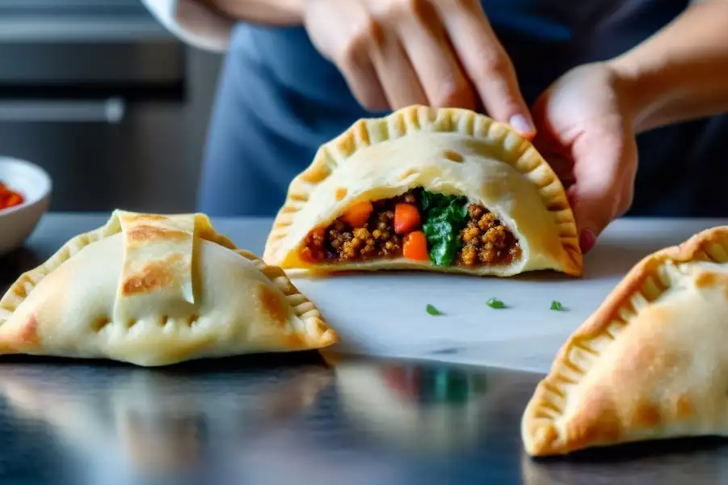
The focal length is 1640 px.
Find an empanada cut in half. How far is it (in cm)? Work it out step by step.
Location: (427, 200)
Endpoints: (286, 200), (566, 200)
Span in the image = 566 − 286 = 280 px
Actual span ≈ 14.5 cm
Distance from the camera = focal length × actual span / span in the image = 1640 × 14.5 / 280 = 84.9 cm
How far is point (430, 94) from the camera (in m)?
0.898
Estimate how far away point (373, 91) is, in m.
0.926
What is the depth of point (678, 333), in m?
0.671
